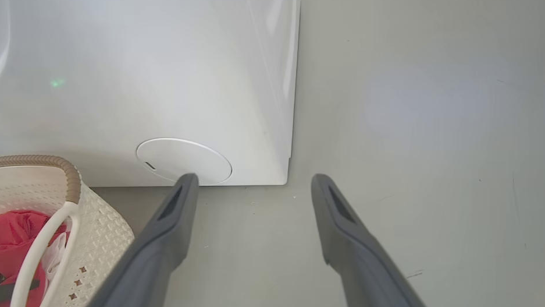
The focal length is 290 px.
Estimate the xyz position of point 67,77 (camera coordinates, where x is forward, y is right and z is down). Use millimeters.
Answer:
(185, -144, -53)

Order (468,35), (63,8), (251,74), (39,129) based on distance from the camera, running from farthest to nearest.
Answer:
(468,35) > (39,129) > (251,74) > (63,8)

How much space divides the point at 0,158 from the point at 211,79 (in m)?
0.282

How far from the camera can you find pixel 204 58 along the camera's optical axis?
0.535 feet

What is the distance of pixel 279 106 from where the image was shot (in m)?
0.281

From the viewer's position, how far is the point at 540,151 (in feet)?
1.014

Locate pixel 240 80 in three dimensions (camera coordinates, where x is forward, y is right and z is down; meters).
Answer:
(0.178, -0.020, -0.046)

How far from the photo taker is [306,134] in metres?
0.375

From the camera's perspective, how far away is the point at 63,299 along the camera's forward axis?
228mm

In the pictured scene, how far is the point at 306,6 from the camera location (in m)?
0.515

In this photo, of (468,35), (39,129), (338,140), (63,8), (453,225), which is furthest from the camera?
(468,35)

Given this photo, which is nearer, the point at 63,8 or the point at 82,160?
the point at 63,8

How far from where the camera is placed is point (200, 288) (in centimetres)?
29.4

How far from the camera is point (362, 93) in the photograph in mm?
392

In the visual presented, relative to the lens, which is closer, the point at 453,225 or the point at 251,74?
the point at 251,74

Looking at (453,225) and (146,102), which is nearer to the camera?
(146,102)

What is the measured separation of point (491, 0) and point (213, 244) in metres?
0.519

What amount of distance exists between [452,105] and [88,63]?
0.381 metres

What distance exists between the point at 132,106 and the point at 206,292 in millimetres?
197

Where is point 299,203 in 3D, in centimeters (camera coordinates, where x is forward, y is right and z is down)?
(32.3, 3.0, 5.5)

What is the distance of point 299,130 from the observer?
0.381 metres

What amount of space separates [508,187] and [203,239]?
1.036 ft

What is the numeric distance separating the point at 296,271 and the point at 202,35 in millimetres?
231
